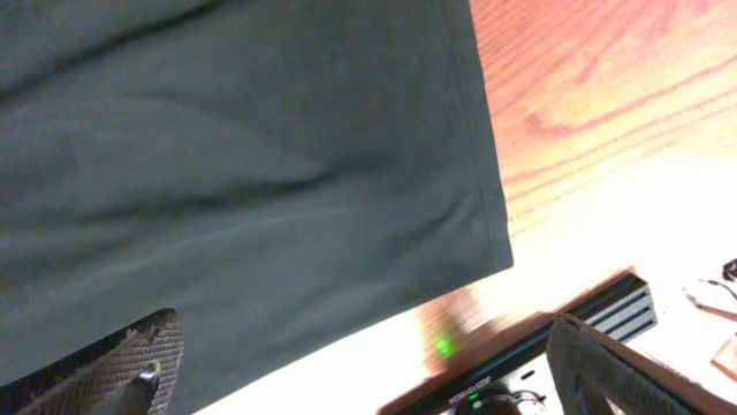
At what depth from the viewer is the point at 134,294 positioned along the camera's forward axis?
0.27 m

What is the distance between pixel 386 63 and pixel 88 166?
0.674ft

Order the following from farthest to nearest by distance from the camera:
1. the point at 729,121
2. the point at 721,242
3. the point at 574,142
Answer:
the point at 721,242 → the point at 729,121 → the point at 574,142

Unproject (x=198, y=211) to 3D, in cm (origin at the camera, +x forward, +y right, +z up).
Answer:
(26.1, -11.7, -0.4)

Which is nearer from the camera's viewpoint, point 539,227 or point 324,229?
point 324,229

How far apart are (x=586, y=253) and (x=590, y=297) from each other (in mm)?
55

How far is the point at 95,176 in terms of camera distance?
0.778 feet

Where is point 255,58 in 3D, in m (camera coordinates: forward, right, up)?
(0.237, -0.070, 0.094)

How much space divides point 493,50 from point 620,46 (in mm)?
109

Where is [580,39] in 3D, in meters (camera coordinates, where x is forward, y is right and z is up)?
(0.282, 0.165, 0.126)

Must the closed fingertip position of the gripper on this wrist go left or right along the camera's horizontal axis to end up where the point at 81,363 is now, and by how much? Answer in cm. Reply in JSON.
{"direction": "left", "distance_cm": 5.0}

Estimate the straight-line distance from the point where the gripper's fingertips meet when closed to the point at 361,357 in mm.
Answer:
266

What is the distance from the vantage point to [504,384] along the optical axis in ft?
1.13

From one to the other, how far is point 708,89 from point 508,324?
10.66 inches

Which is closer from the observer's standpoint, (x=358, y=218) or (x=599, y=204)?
(x=358, y=218)

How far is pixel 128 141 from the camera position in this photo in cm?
23.4

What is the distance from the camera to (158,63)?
0.23m

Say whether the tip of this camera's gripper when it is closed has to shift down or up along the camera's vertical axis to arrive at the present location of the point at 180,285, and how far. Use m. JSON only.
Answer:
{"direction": "down", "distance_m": 0.024}

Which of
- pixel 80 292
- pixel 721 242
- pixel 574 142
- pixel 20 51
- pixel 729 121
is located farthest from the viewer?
pixel 721 242

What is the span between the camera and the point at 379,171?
28.3 cm

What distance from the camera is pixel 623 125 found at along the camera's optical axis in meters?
0.32

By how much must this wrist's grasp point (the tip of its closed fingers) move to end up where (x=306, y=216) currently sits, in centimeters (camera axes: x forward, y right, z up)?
(18.7, -4.4, 2.7)

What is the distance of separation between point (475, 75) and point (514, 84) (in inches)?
1.33

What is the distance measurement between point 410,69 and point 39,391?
0.838ft

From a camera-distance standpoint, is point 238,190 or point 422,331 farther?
point 422,331

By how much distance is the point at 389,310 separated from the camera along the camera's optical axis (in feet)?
1.07

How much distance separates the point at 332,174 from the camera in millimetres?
275
